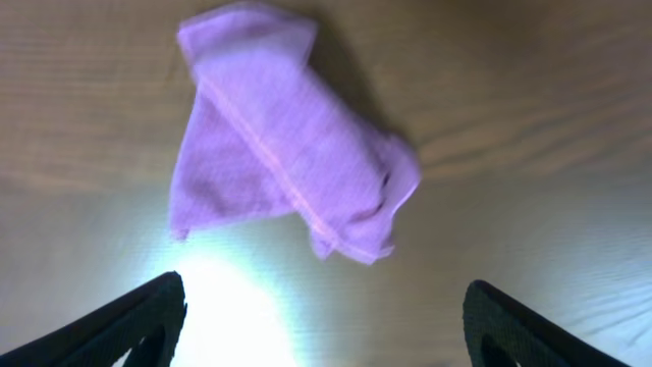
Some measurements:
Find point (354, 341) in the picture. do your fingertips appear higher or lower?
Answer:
higher
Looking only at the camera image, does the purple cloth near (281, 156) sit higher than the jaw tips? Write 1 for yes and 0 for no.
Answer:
1
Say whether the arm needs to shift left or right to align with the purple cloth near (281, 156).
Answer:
left
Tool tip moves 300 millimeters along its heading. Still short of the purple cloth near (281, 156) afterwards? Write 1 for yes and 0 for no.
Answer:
0
